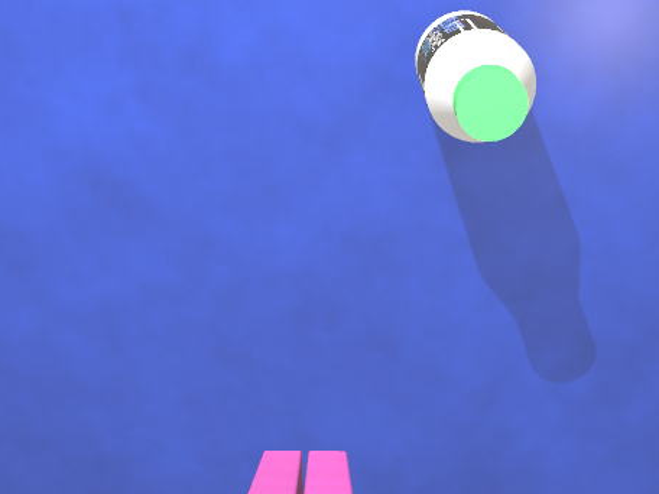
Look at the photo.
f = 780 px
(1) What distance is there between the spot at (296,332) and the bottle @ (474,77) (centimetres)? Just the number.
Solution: 23
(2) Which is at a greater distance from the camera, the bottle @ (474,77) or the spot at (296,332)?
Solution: spot at (296,332)
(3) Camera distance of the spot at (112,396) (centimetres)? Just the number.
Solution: 52
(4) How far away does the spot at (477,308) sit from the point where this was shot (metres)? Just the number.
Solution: 0.49
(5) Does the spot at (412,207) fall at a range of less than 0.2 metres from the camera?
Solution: no
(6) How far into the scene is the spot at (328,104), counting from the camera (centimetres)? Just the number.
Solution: 44
